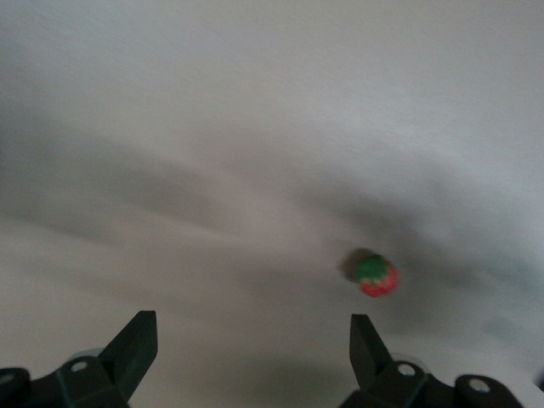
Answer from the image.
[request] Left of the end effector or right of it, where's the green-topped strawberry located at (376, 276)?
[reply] Right.
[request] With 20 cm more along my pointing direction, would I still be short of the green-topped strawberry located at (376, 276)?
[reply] no
